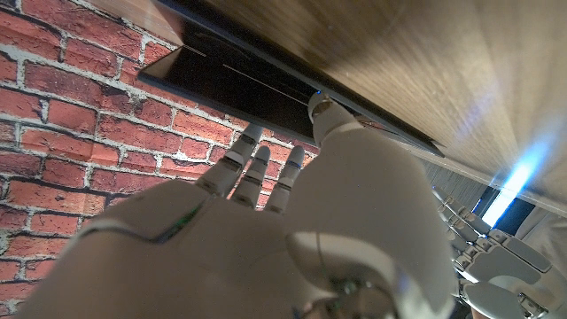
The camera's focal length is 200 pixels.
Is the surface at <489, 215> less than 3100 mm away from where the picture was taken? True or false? True
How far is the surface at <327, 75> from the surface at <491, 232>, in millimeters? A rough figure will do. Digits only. 368
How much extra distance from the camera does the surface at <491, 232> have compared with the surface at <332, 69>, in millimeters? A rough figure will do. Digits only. 183
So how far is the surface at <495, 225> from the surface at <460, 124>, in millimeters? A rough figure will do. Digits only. 1928
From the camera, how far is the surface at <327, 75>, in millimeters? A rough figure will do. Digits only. 147
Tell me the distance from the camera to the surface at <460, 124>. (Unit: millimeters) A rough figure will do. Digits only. 120
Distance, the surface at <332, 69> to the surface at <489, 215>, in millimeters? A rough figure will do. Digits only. 2021
